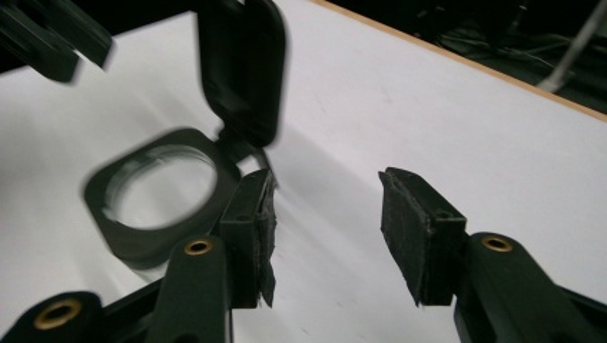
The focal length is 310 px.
What is the true 3D distance from point 52,33 to point 574,129?
A. 42.8 centimetres
B. 29.8 centimetres
Answer: A. 42.8 centimetres
farther from camera: point 464,193 than point 574,129?
A. No
B. Yes
Answer: A. No
Need to know the nearer one: point 394,35 or point 355,156.
A. point 394,35
B. point 355,156
Answer: B. point 355,156
